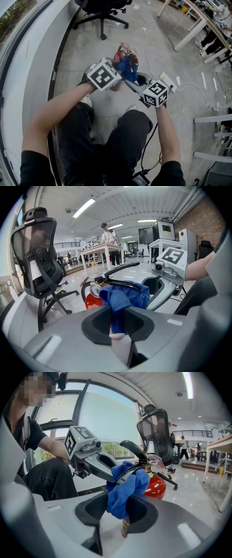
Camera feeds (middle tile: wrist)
(1) I'm trying to tell which is farther from the camera, the cloth at (123, 295) or the spot at pixel (161, 252).
Solution: the spot at pixel (161, 252)
(2) I want to know how far the spot at pixel (84, 273) is from the cloth at (123, 295).
Solution: 7.7 feet
(3) Please report the distance between the lens and the spot at pixel (139, 266).
Solution: 6.5 feet
(4) Quick sanity check: the spot at pixel (69, 272) more than 18 feet out from the camera? True or false?
Solution: false
(5) What is the Euclidean distance between the spot at pixel (139, 266) and the spot at pixel (67, 291)?
Solution: 7.6 feet
(6) Does the spot at pixel (100, 261) or the spot at pixel (67, 291) sit farther from the camera?
Solution: the spot at pixel (100, 261)
(7) Kindly provide the distance between the spot at pixel (131, 246) and the spot at pixel (100, 261).
Solution: 11.1 feet
